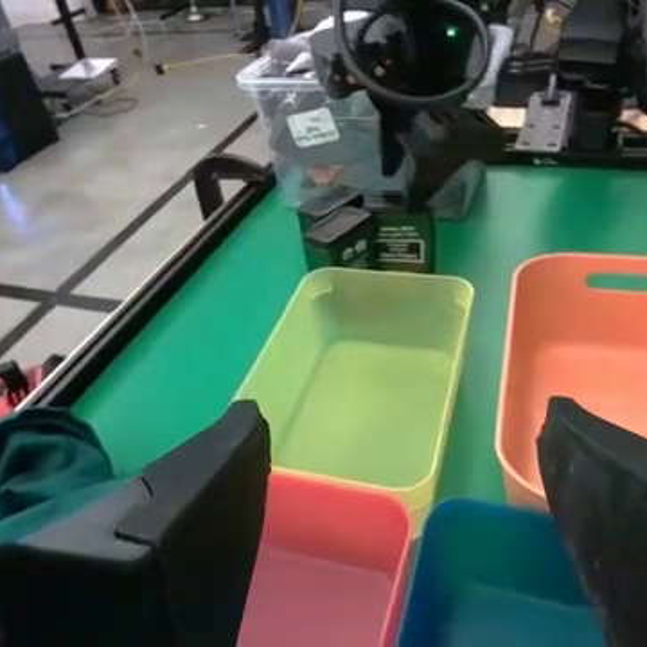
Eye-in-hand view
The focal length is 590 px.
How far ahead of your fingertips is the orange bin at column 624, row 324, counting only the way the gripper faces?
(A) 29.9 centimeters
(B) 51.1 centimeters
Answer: A
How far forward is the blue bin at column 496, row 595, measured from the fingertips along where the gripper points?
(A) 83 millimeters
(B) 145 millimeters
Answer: B
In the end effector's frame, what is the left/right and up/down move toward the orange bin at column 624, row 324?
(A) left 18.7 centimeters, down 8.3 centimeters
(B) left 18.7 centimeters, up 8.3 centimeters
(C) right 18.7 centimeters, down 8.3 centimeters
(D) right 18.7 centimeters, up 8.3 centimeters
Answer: C
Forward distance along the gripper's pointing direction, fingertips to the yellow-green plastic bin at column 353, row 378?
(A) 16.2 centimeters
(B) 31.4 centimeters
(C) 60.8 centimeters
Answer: B
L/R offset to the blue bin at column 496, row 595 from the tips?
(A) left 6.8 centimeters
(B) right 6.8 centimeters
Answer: B
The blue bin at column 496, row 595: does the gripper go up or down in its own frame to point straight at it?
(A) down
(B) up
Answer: A
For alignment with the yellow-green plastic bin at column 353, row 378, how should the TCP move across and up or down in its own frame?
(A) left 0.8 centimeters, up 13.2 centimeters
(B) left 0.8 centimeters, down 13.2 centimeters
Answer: B
